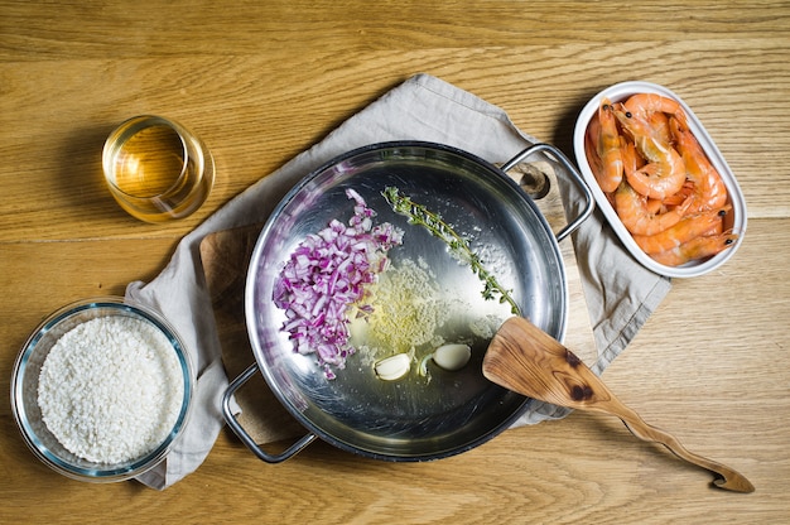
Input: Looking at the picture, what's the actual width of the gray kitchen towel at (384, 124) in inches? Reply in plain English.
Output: Something like 16.3 inches.
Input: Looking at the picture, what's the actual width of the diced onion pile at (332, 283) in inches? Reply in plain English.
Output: Something like 3.3 inches.
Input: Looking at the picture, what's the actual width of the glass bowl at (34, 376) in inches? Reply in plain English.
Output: Something like 6.4 inches.
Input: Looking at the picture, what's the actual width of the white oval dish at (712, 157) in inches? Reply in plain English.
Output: Something like 4.7 inches.
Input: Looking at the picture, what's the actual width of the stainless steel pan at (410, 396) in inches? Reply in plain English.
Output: Something like 11.2 inches.
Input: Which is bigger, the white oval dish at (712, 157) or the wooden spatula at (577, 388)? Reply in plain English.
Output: The wooden spatula comes out bigger.
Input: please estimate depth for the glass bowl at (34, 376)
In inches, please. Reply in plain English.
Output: Around 36.5 inches.
